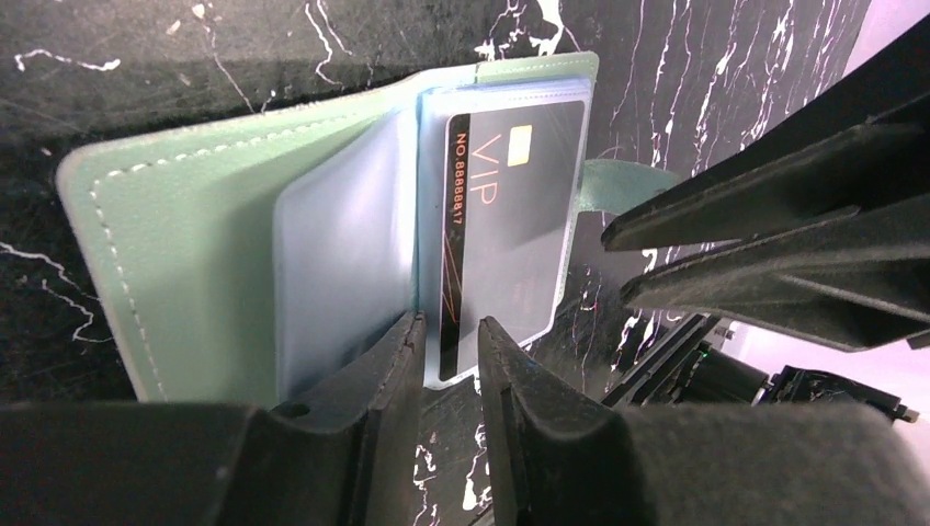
the card holder at (169, 194) left/right of gripper: Left
